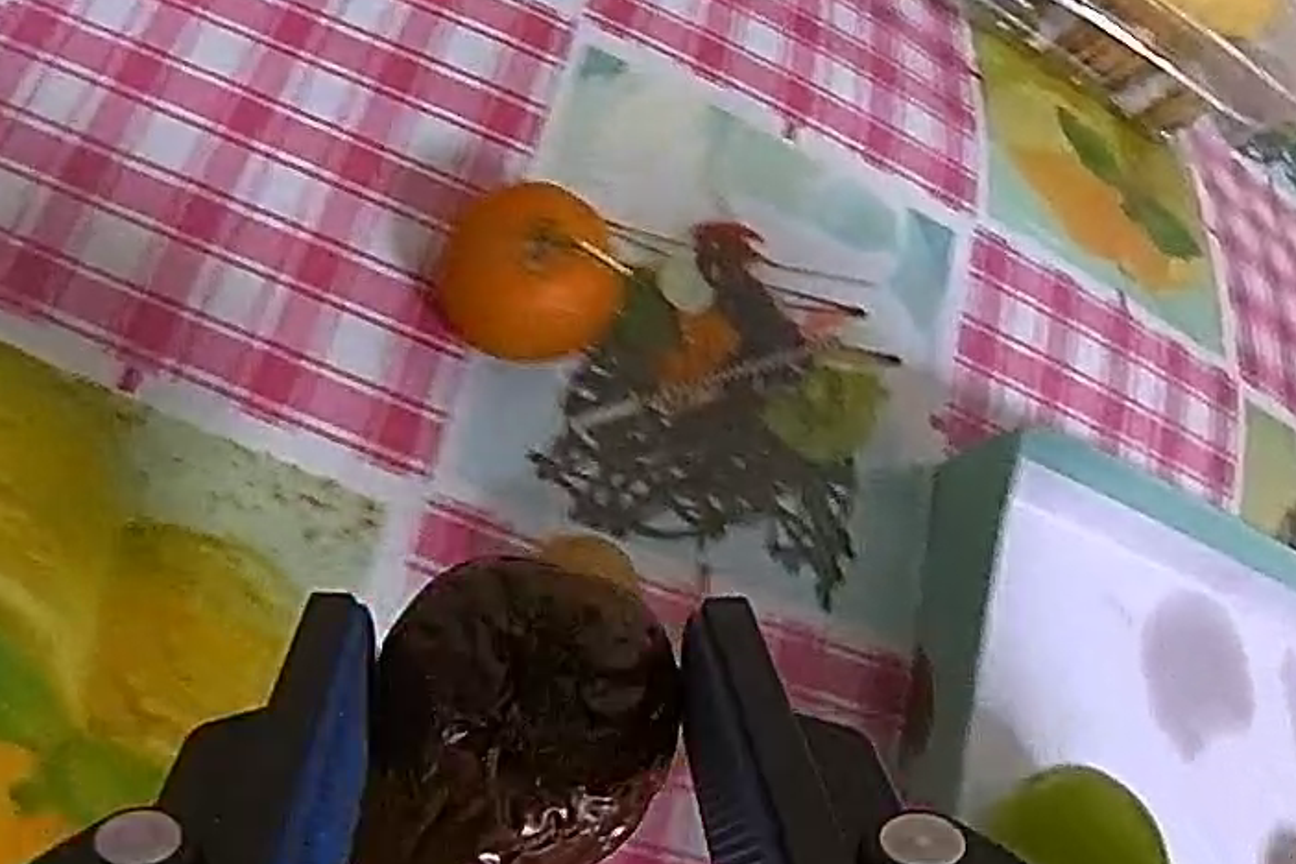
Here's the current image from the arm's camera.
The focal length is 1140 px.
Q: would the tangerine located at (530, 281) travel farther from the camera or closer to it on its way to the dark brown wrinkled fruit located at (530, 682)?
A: closer
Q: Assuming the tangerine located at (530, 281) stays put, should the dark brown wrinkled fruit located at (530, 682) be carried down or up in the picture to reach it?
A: up
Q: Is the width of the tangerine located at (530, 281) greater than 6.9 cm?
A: No.
